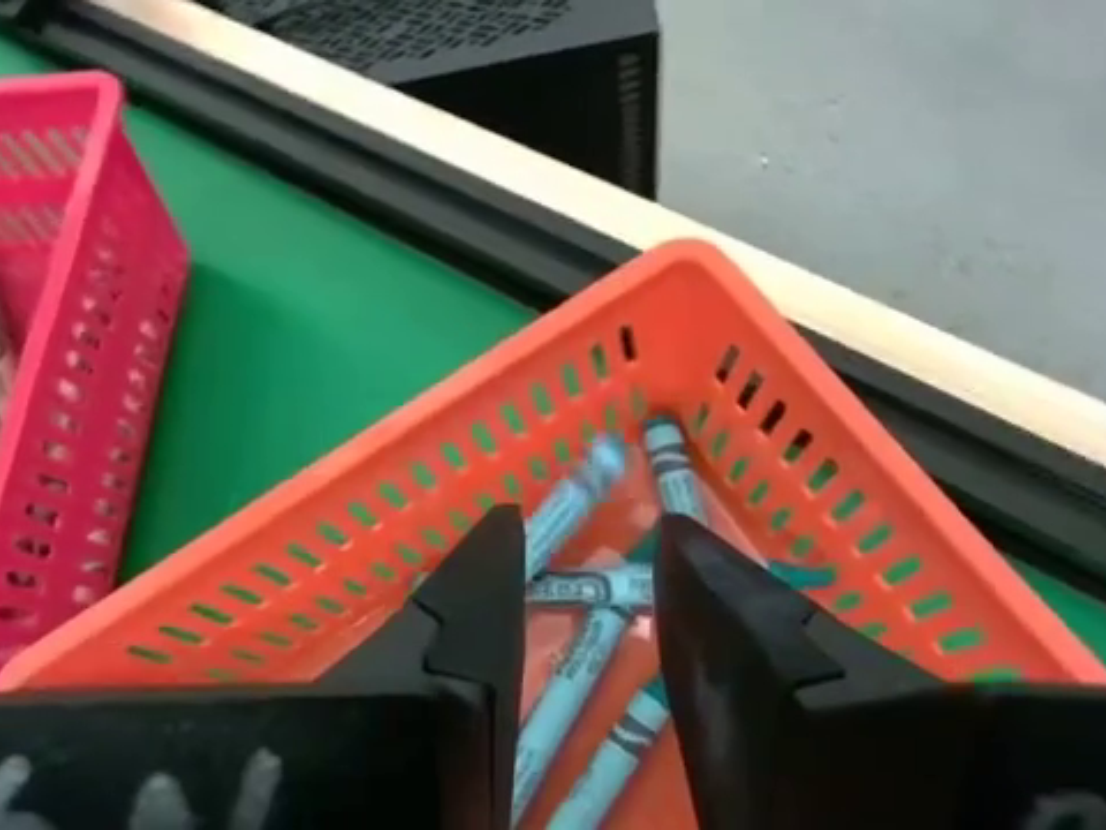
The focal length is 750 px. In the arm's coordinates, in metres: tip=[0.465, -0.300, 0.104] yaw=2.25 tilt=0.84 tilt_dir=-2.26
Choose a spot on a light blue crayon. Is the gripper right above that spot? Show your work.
Light blue crayon: pixel (634, 734)
Spot straight below the gripper: (632, 622)
Error right in the image ≈ -0.001 m
Error up in the image ≈ -0.022 m
Image right, in the arm's axes = (cos(yaw), sin(yaw)) = (cos(2.25), sin(2.25)) = (-0.628, 0.778)
Image up, in the arm's axes = (-sin(yaw), cos(yaw)) = (-0.778, -0.628)
Move = error right × image right + error up × image up = -0.001 × (-0.628, 0.778) + (-0.022) × (-0.778, -0.628) = (0.018, 0.013) m
New position = tip + move = (0.465, -0.300) + (0.018, 0.013) = (0.483, -0.287) m
Length of the move = √(0.018² + 0.013²) = 0.022 m
Lined up (within 0.02 m)? 0.022 ≥ 0.02, so no
